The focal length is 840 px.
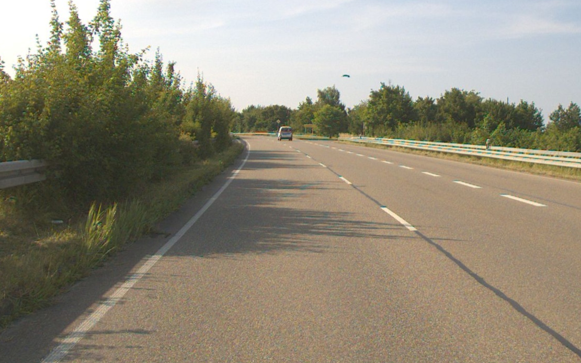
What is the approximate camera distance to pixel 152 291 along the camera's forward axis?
827 centimetres

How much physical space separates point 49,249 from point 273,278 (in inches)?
96.8

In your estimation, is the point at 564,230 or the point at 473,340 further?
the point at 564,230

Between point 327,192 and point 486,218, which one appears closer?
point 486,218

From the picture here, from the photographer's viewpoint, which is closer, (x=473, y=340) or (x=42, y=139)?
(x=473, y=340)

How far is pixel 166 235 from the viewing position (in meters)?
12.7

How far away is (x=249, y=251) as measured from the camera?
11.1m

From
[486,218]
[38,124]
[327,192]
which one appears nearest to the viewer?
[38,124]

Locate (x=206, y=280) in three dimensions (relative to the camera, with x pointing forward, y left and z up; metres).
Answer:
(8.98, 0.89, -0.99)

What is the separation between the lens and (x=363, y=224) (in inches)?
573

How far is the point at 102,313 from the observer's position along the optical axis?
287 inches

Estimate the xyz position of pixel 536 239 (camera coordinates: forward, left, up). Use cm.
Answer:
(1263, -369, -83)

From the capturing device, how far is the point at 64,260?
29.1 feet

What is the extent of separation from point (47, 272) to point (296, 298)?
94.8 inches

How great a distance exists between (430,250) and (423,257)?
77 centimetres

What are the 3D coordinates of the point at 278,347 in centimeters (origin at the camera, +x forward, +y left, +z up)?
(624, 9, -115)

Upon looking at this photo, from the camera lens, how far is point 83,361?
5832 millimetres

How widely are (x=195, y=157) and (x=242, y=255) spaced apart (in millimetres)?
20294

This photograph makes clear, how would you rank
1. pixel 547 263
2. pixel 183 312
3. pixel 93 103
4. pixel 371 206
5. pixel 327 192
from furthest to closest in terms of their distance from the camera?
1. pixel 327 192
2. pixel 371 206
3. pixel 93 103
4. pixel 547 263
5. pixel 183 312

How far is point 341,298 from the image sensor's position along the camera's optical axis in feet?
26.3

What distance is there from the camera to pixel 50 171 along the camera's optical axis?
39.8 feet

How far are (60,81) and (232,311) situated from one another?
617 centimetres

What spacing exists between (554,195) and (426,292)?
49.6 feet
